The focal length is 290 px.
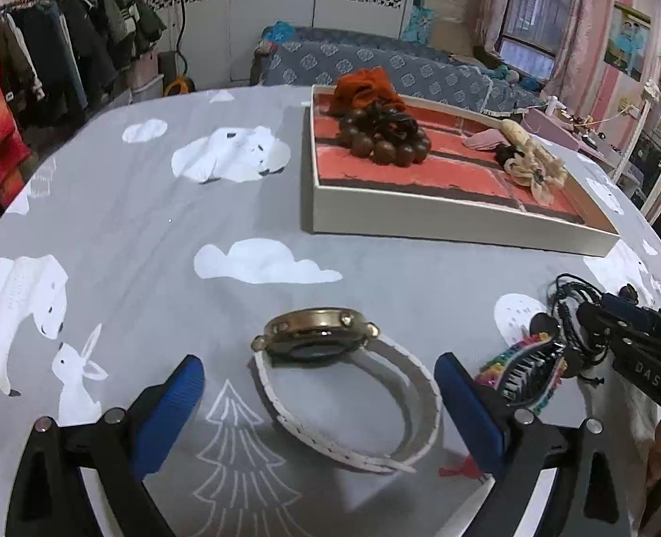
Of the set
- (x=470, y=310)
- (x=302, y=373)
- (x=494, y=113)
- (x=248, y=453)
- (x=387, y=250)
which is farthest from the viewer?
(x=494, y=113)

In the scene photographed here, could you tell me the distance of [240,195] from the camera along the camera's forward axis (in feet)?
0.661

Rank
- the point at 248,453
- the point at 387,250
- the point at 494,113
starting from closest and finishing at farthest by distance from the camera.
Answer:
the point at 248,453 → the point at 387,250 → the point at 494,113

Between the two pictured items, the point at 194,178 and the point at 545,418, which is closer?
the point at 545,418

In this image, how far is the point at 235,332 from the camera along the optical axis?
134 millimetres

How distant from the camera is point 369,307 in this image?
153mm

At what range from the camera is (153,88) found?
2005 millimetres

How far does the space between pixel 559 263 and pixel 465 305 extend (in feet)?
0.430

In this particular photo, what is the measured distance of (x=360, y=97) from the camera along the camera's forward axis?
0.279 metres

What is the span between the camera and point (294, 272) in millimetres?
163

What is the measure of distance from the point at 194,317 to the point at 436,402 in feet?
0.395

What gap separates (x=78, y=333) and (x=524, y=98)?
228.5 centimetres

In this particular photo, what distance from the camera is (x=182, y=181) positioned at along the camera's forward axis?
0.677 ft

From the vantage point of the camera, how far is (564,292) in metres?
0.172

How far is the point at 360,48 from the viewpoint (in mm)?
1164

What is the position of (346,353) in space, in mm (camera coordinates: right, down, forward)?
(8, 40, 135)

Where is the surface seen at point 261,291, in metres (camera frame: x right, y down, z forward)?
(-0.036, 0.012, 0.152)

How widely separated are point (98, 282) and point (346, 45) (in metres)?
1.545

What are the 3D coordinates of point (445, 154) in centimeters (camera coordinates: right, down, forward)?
(12.9, -12.7, 29.0)

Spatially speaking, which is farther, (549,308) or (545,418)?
(549,308)

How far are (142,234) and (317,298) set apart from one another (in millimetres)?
126

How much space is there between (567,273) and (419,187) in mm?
157

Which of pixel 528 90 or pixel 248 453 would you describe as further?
pixel 528 90
